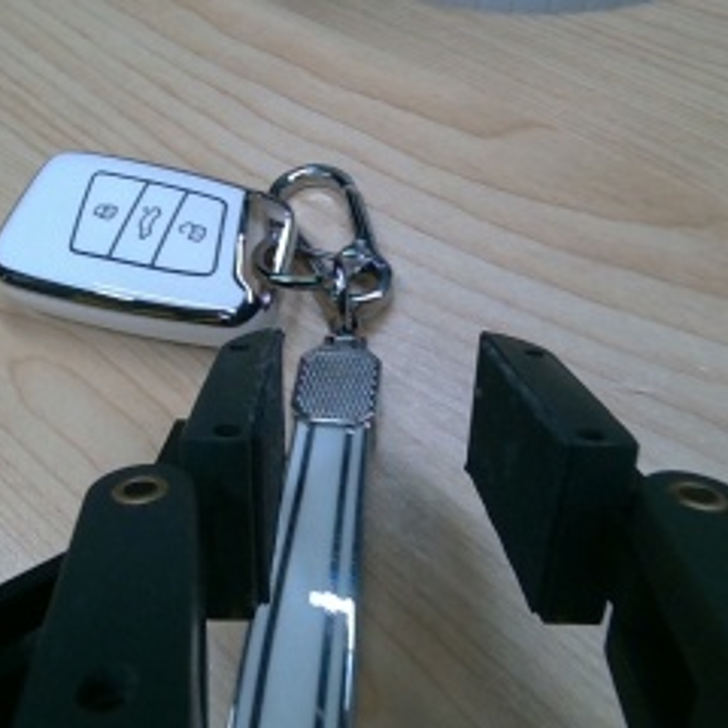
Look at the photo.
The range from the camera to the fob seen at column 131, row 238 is five inches.
